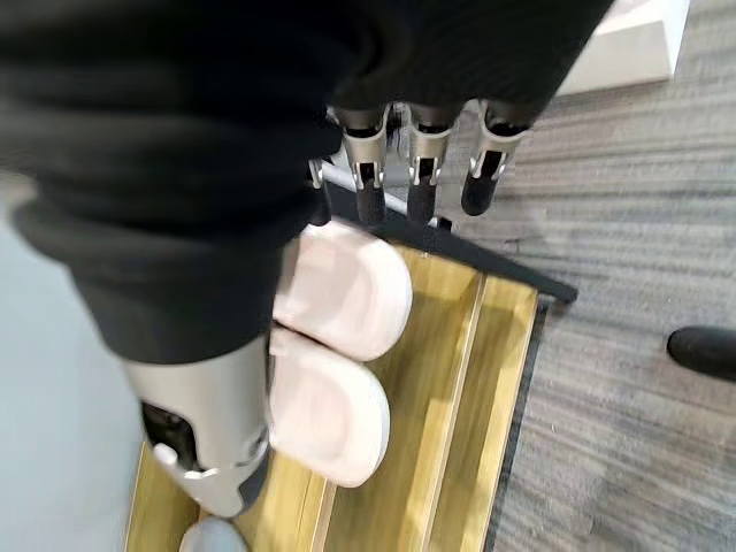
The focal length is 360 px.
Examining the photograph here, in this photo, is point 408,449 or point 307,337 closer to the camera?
point 307,337

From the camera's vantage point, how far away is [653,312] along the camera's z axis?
51.8cm

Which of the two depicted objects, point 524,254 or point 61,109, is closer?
point 61,109

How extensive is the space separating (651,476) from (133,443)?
66.1 cm

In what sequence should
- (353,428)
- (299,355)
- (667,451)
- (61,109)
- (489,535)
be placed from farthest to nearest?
(489,535) → (667,451) → (299,355) → (353,428) → (61,109)

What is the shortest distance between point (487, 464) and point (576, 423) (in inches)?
6.09

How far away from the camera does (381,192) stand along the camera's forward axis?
16.4cm

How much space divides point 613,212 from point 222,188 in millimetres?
683

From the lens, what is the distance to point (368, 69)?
0.200 feet

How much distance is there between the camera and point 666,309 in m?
0.508

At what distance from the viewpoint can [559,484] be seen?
568 millimetres

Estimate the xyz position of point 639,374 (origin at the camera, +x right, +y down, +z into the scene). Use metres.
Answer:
(0.411, 0.118, 0.519)

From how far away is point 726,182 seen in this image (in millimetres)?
480

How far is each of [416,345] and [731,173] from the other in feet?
1.598

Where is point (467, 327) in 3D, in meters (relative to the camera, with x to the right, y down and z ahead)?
(0.131, 0.040, 0.414)

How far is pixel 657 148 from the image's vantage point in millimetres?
537

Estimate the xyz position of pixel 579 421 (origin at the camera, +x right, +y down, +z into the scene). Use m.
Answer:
(0.350, 0.201, 0.561)

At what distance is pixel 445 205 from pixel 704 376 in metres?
0.502

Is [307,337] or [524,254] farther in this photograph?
[524,254]

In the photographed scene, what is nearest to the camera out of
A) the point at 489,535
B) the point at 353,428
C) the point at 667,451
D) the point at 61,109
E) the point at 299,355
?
the point at 61,109

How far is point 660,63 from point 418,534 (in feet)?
2.374

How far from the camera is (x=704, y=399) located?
468 millimetres

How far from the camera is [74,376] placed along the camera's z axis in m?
0.339
